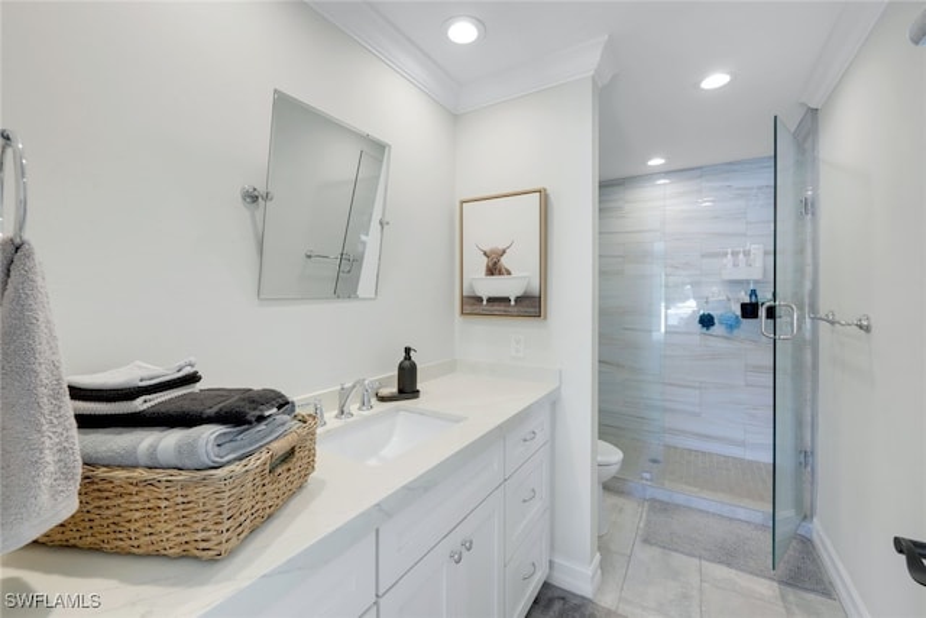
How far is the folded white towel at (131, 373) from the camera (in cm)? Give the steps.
Opposite edges: (66, 381), (196, 367)
Real size: about 25.1 cm
Size in pixels = sqrt((196 - 66)^2 + (381 - 367)^2) = 131 px
Focal length: about 380 px
Distance from the camera = focal length * real size / size in pixels = 380 * 25.1 / 131 = 72.8 cm
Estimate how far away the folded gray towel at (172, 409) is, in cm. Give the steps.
Opposite edges: (76, 414), (283, 409)
Real size: about 36.7 cm
Size in pixels = sqrt((283 - 76)^2 + (414 - 409)^2) = 207 px
Distance from the camera = focal length * real size / size in pixels = 380 * 36.7 / 207 = 67.4 cm
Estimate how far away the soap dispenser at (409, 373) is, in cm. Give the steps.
Opposite edges: (405, 346), (408, 394)
Real size: about 19.9 cm
Size in pixels = sqrt((408 - 405)^2 + (394 - 346)^2) = 48 px
Distance from the camera = focal length * real size / size in pixels = 380 * 19.9 / 48 = 157.5 cm
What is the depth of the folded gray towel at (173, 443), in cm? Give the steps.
Opposite edges: (79, 443), (292, 428)
Real size: about 34.4 cm
Size in pixels = sqrt((292 - 79)^2 + (443 - 428)^2) = 214 px
Distance from the camera = focal length * real size / size in pixels = 380 * 34.4 / 214 = 61.1 cm
